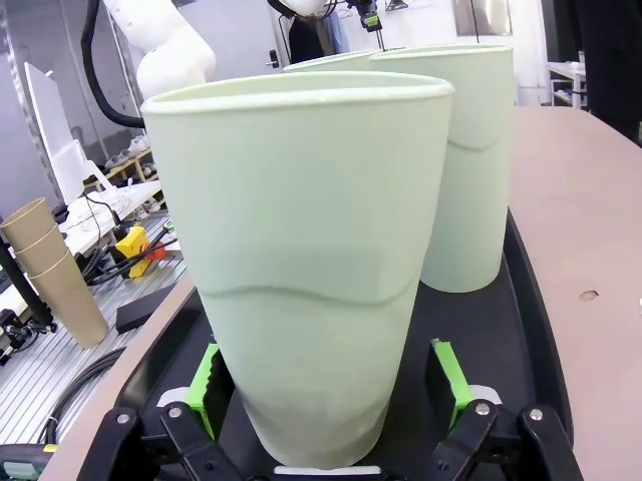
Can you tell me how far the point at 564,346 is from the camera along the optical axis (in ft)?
0.597

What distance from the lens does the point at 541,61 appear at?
10.034 feet

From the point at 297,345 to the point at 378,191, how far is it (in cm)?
4.3

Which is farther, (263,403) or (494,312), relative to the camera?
(494,312)

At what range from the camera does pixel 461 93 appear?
161 millimetres

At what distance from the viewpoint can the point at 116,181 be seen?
8.882 ft

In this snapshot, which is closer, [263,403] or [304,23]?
[263,403]

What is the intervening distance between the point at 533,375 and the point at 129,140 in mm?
3482

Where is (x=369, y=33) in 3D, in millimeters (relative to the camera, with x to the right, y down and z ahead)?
(433, -2173, 3191)

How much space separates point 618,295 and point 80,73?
10.962 feet

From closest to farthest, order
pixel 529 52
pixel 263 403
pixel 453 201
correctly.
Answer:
1. pixel 263 403
2. pixel 453 201
3. pixel 529 52

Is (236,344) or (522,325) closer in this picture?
(236,344)

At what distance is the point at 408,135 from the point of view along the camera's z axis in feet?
0.212

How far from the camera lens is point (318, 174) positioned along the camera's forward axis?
0.062m

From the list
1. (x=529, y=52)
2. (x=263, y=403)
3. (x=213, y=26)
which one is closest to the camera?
(x=263, y=403)

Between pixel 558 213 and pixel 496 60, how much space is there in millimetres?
211

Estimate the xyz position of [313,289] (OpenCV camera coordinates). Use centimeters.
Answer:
(-0.3, 0.8, 7.8)

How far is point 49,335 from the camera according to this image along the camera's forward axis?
0.556 metres

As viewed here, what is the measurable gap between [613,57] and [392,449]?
79.61 inches

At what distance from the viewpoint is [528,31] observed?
2909mm

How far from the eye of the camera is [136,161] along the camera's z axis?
8.920ft

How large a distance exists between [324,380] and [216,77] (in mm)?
4281

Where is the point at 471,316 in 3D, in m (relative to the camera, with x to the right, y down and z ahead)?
(0.093, 0.042, 0.219)
